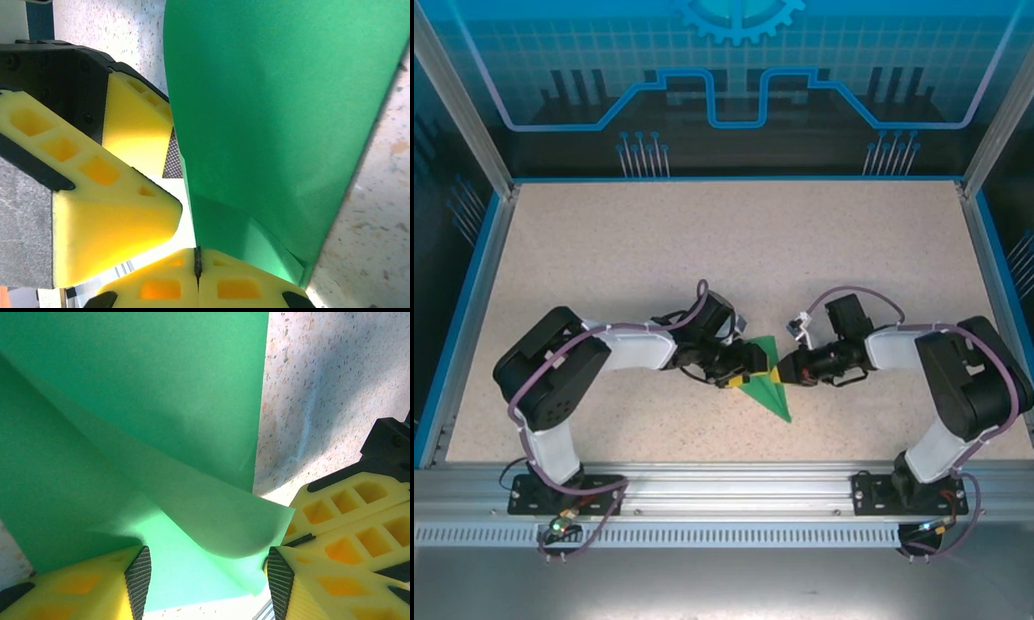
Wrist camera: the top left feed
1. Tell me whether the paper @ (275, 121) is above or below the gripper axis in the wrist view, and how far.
up 0.045m
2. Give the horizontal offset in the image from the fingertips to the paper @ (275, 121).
right 0.027m
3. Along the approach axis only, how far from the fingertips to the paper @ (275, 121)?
about 0.021m
